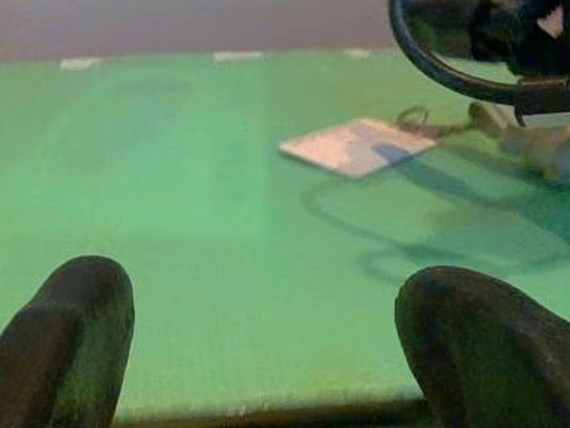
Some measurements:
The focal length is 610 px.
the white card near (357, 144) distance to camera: 32.5 centimetres
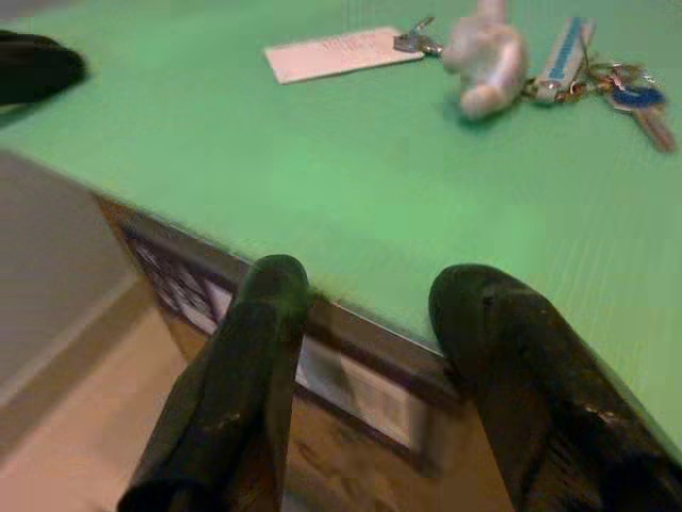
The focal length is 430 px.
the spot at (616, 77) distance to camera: 18.0 centimetres
